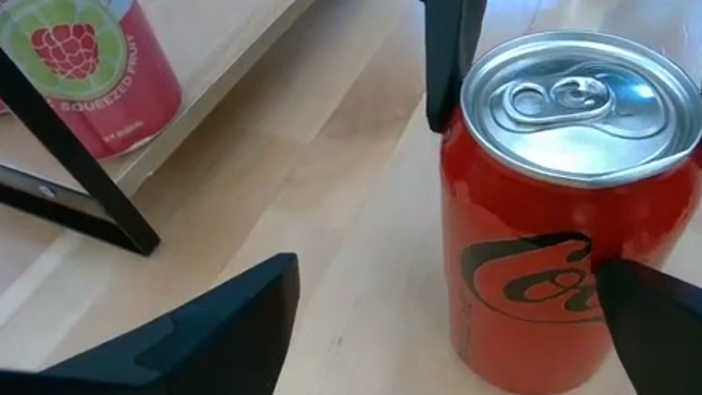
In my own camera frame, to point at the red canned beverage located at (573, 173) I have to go up.
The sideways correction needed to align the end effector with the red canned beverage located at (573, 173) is 0.026m right.
